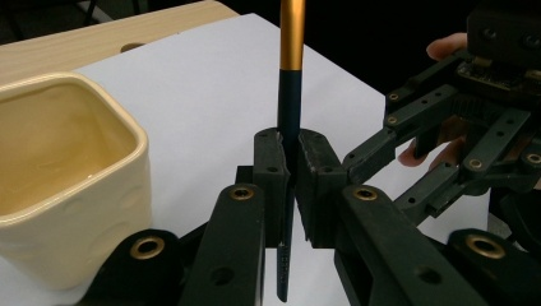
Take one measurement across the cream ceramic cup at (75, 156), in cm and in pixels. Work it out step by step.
Real size: about 13.5 cm
Opposite edges: (75, 74), (75, 284)
Size in the image = 284 - 74 = 210 px
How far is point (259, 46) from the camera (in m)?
0.46
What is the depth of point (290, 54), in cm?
9.5
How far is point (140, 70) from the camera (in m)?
0.34
